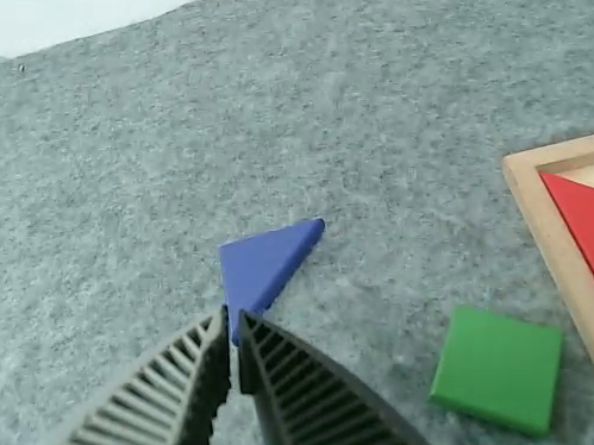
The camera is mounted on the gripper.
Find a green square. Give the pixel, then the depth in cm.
(498, 369), 17.1 centimetres
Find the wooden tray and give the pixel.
(569, 249)
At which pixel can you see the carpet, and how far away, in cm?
(82, 183), 27.2 centimetres
